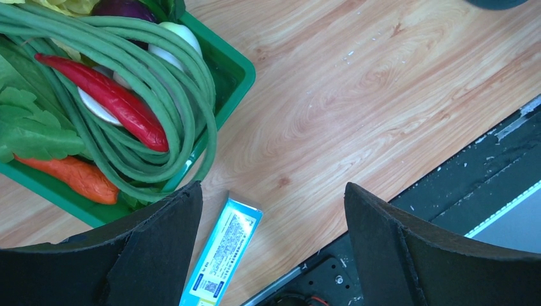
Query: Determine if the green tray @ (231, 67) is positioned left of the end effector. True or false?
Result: true
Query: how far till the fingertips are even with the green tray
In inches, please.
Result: 7.7
